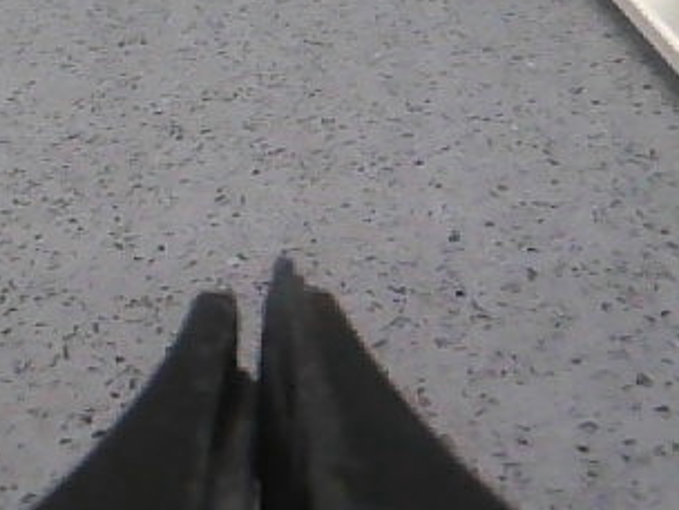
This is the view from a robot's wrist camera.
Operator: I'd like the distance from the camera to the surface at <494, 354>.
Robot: around 217 mm
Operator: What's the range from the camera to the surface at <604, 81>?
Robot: around 311 mm
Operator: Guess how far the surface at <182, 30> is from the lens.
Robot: around 349 mm
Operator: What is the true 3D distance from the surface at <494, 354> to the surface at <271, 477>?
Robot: around 118 mm
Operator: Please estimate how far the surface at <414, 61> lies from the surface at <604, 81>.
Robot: around 55 mm
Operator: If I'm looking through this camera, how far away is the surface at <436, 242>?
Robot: around 248 mm
